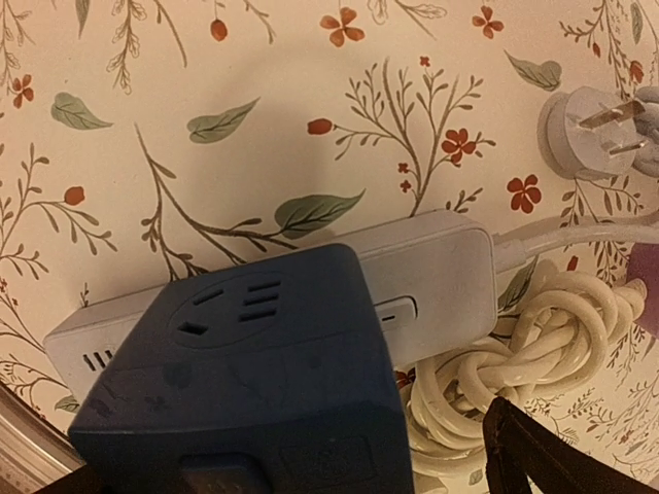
- Suppose the picture is rotated 180 degrees. Which side of the gripper would the white pronged plug at <587, 129> then be on, left or right?
= left
- If you cut out the white pronged plug at <587, 129> and the white power strip at <432, 268> and pasted them in a row keeping their left-to-right order, which would be leftmost, the white power strip at <432, 268> or the white pronged plug at <587, 129>?
= the white power strip
- Which edge of the image, right or left, should be trimmed inward to remove the blue plug block at <247, 381> while keeping the white power strip at <432, 268>?
= left
